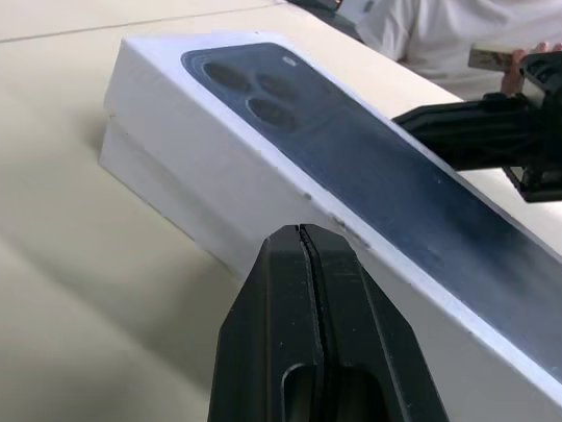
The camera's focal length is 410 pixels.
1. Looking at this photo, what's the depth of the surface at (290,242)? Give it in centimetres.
8.5 centimetres
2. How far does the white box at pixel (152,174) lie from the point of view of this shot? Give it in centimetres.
13.5 centimetres
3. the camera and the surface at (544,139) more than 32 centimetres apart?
No
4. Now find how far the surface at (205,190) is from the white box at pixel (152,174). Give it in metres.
0.027 metres
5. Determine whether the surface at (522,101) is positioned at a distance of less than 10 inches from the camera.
Yes
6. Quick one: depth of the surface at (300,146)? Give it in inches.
4.8 inches
